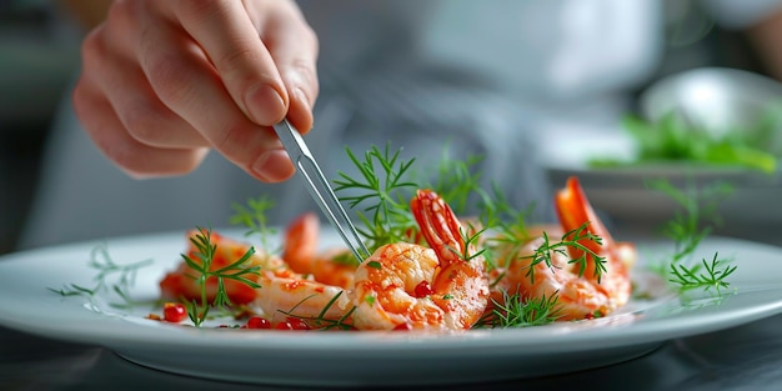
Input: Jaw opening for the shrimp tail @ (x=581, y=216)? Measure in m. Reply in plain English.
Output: The shrimp tail @ (x=581, y=216) is approximately 0.014 m in width.
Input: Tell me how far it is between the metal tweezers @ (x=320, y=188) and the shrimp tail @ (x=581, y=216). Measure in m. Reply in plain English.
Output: The metal tweezers @ (x=320, y=188) and the shrimp tail @ (x=581, y=216) sit about 0.108 m from each other.
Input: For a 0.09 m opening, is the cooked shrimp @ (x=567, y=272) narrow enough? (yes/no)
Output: Yes.
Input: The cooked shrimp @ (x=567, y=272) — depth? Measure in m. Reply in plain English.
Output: The estimated depth of the cooked shrimp @ (x=567, y=272) from the camera is 0.528 m.
